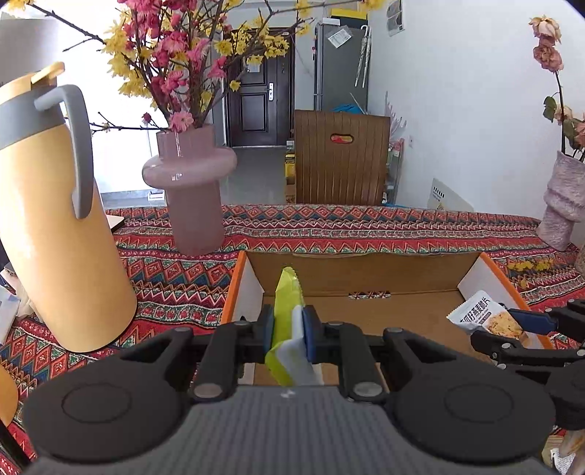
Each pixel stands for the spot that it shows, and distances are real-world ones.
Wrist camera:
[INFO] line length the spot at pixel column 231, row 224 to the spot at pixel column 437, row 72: 150.8 cm.
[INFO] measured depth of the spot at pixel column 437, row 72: 117.8 cm.
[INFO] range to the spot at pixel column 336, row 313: 32.1 cm.
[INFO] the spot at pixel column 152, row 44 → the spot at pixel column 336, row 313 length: 37.5 cm.
